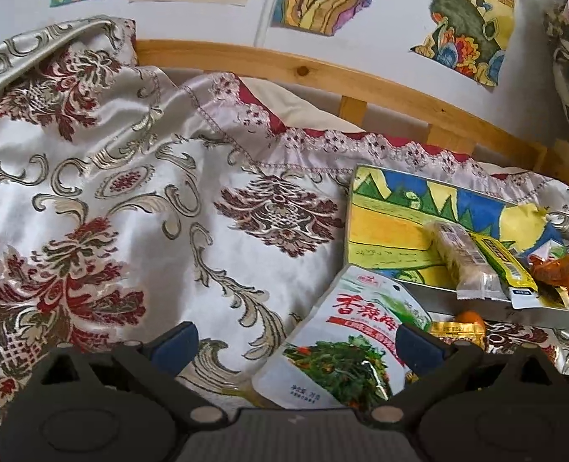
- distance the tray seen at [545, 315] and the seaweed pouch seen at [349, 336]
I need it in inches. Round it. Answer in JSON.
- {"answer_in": 10}
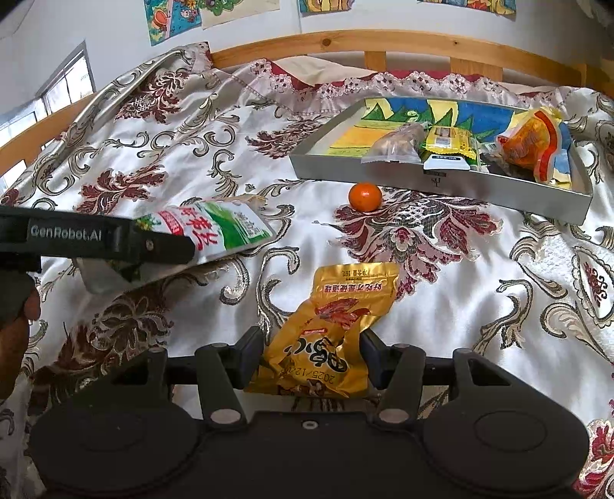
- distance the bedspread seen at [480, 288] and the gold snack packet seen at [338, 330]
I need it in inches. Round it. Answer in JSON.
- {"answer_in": 5}
